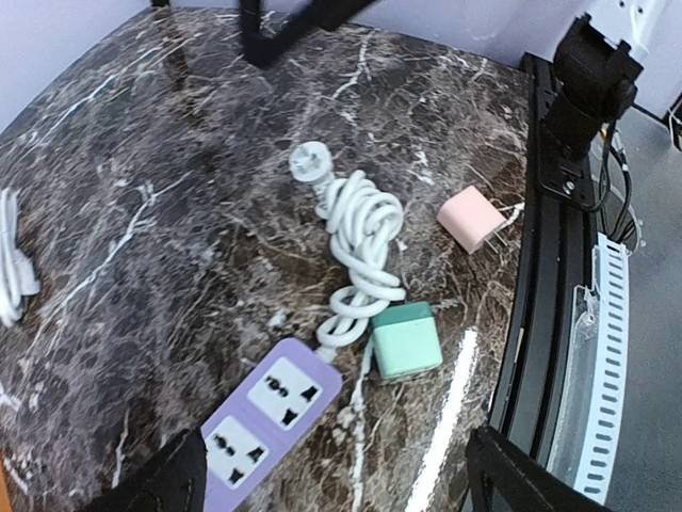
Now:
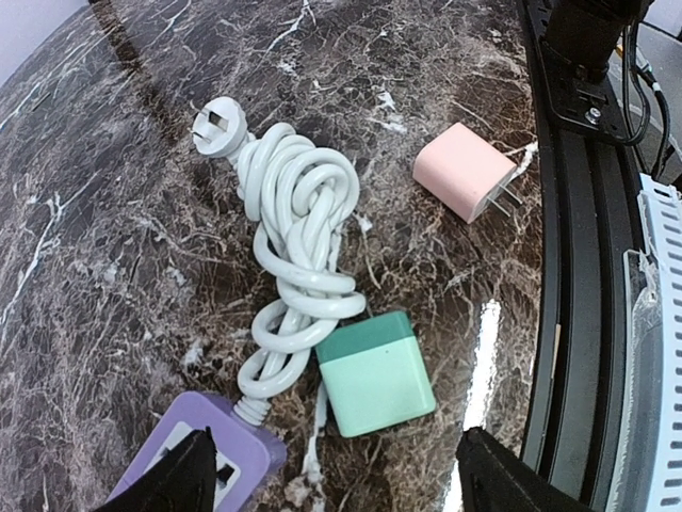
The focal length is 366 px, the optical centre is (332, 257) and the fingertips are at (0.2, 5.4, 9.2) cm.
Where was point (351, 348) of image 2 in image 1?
[395, 320]
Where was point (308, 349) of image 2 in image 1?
[368, 318]
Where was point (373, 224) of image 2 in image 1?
[407, 246]
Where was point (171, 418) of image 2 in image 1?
[275, 354]
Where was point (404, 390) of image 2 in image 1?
[426, 349]
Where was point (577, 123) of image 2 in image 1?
[555, 191]
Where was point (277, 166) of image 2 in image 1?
[356, 201]
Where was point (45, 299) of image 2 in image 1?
[140, 267]
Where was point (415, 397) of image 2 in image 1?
[432, 354]
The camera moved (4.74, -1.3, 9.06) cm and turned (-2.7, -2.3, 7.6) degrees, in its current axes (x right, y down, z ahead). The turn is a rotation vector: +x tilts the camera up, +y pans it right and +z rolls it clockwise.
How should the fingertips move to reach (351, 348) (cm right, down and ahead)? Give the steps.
Same point in image 1: (395, 320)
Lens distortion: small
With the camera's turn undone = (395, 320) rotated by (2.7, 2.3, -7.6) degrees = (416, 293)
Shift in x = 416 - 351 = 65 px
Pixels from centre = 416 - 332 = 84 px
Depth = (focal length · move right - pixels from centre · move ahead) / shift = (366 · 4.74 - 84 · 9.06) / 65 = (1734.84 - 761.04) / 65 = 973.8 / 65 = 15.0 cm
Right of the camera = (x - centre x) · depth / focal length = (351 - 332) · 15.0 / 366 = 0.8 cm
Down from the camera = (y - centre y) · depth / focal length = (348 - 257) · 15.0 / 366 = 3.7 cm
From the fingertips = (right, down, depth) - fingertips = (0.8, 3.7, 15.0) - (0.2, 5.4, 9.2) = (0.6, -1.7, 5.8) cm
Between the fingers? no
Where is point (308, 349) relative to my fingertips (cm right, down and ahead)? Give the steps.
Same point in image 1: (368, 318)
Lens distortion: small
With the camera's turn undone = (368, 318) rotated by (2.7, 2.3, -7.6) degrees = (389, 294)
Shift in x = 389 - 308 = 81 px
Pixels from centre = 389 - 332 = 57 px
Depth = (focal length · move right - pixels from centre · move ahead) / shift = (366 · 4.74 - 57 · 9.06) / 81 = (1734.84 - 516.42) / 81 = 1218.42 / 81 = 15.0 cm
Right of the camera = (x - centre x) · depth / focal length = (308 - 332) · 15.0 / 366 = -1.0 cm
Down from the camera = (y - centre y) · depth / focal length = (349 - 257) · 15.0 / 366 = 3.8 cm
From the fingertips = (right, down, depth) - fingertips = (-1.0, 3.8, 15.0) - (0.2, 5.4, 9.2) = (-1.2, -1.6, 5.8) cm
Between the fingers? no
